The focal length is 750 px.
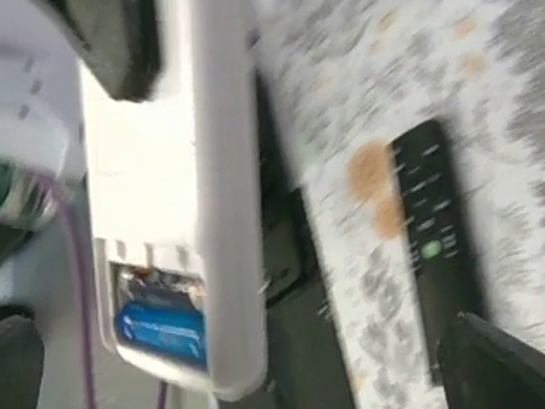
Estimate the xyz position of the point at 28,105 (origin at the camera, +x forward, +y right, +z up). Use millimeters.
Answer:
(448, -148, 60)

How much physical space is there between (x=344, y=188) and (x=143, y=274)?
0.333m

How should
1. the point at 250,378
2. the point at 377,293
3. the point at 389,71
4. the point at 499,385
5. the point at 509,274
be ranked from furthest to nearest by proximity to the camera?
1. the point at 389,71
2. the point at 377,293
3. the point at 509,274
4. the point at 250,378
5. the point at 499,385

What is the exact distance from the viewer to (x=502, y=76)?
0.429 metres

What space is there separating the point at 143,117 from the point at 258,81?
0.450 meters

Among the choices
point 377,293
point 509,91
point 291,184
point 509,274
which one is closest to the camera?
point 509,274

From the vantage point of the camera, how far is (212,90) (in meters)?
0.153

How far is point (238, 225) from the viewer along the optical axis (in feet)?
0.518

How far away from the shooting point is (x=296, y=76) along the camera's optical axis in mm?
573

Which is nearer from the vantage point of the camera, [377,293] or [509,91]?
[509,91]

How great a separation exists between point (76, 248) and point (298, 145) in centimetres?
31.9

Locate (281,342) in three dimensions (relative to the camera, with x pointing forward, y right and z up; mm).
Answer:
(502, 5, -94)

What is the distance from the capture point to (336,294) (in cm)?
47.7

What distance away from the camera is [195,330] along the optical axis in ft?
0.531

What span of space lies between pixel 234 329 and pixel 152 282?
1.08 inches

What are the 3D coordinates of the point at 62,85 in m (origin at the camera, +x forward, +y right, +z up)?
(0.463, -0.131, 0.074)

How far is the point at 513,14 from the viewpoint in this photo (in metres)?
0.436

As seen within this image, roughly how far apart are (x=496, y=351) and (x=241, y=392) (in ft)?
0.208

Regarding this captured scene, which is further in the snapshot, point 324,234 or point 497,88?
point 324,234

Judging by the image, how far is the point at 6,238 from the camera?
2.973 feet

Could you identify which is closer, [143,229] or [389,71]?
[143,229]

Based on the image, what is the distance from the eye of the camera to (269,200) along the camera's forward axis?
0.548 metres
